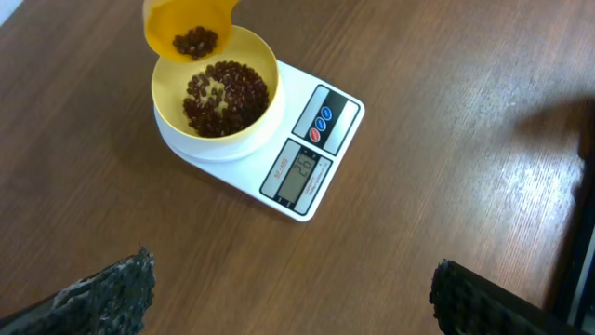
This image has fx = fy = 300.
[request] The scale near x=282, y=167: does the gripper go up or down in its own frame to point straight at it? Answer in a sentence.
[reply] In the end effector's frame, pointing straight at the scale near x=282, y=167 requires the gripper to move down.
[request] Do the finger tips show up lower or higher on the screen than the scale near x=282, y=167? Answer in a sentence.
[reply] In the photo, the finger tips appear lower than the scale near x=282, y=167.
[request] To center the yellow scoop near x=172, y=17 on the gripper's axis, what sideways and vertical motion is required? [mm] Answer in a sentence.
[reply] The alignment correction needed for the yellow scoop near x=172, y=17 in the tool frame is 91 millimeters to the left and 75 millimeters up.
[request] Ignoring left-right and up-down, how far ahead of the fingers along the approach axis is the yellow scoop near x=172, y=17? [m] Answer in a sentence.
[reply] Moving straight along its axis, the tool tip reaches the level of the yellow scoop near x=172, y=17 after 0.174 meters.
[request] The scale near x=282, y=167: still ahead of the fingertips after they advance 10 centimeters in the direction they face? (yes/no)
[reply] Yes
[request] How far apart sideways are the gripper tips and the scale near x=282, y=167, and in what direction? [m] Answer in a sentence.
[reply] The horizontal offset in the image from the tool tip to the scale near x=282, y=167 is 0.017 meters to the left.
